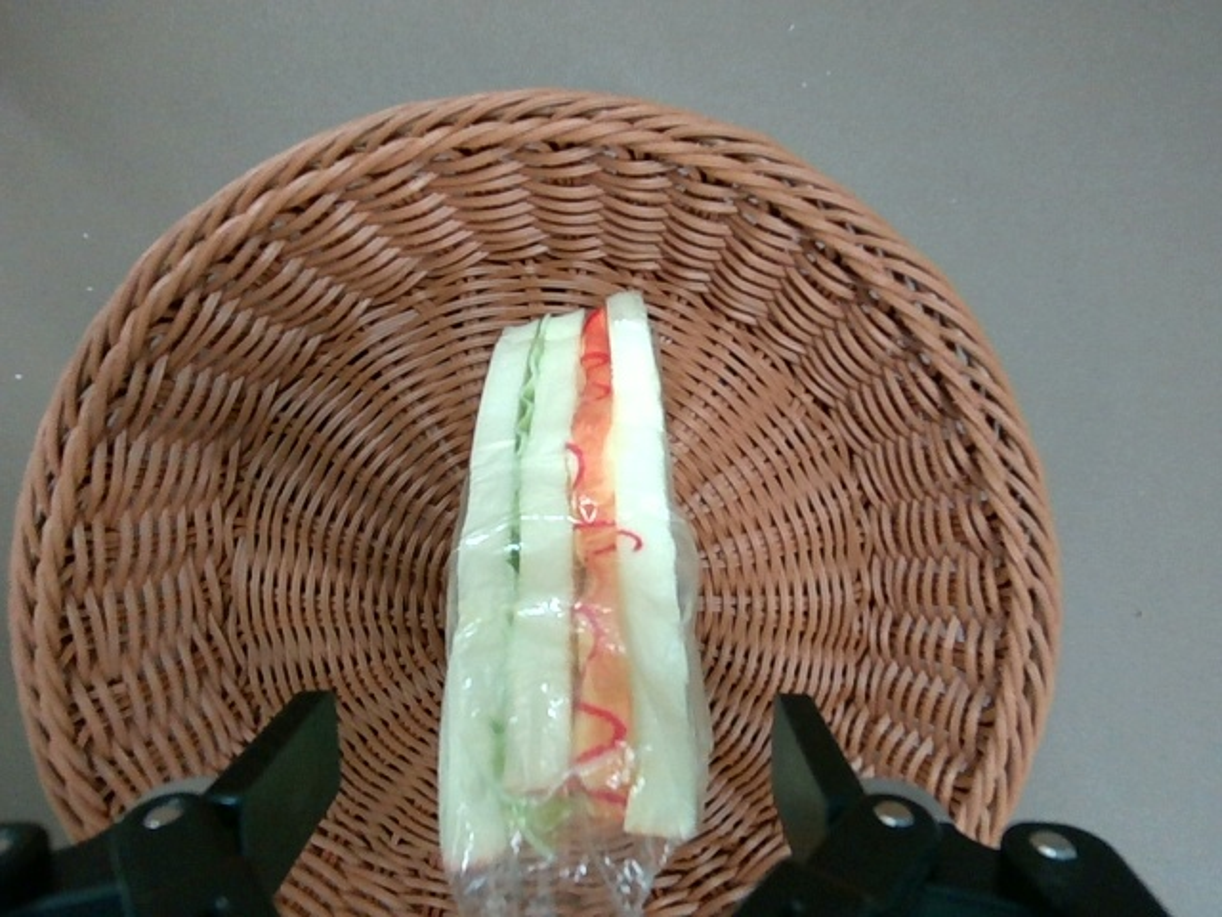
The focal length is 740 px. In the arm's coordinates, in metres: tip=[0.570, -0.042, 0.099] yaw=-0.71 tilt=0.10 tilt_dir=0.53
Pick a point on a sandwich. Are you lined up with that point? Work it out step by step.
Sandwich: at (569, 612)
Going straight down, the gripper lands at: (561, 705)
Error right in the picture ≈ 0.003 m
Error up in the picture ≈ 0.024 m
Picture right, in the arm's axes = (cos(yaw), sin(yaw)) = (cos(-0.71), sin(-0.71)) = (0.758, -0.652)
Picture up, in the arm's axes = (-sin(yaw), cos(yaw)) = (0.652, 0.758)
Move = error right × picture right + error up × picture up = 0.003 × (0.758, -0.652) + 0.024 × (0.652, 0.758) = (0.018, 0.016) m
Goal = tip + move = (0.570, -0.042) + (0.018, 0.016) = (0.588, -0.026) m
Distance to move = √(0.018² + 0.016²) = 0.024 m
Lined up (within 0.02 m)? 0.024 ≥ 0.02, so no
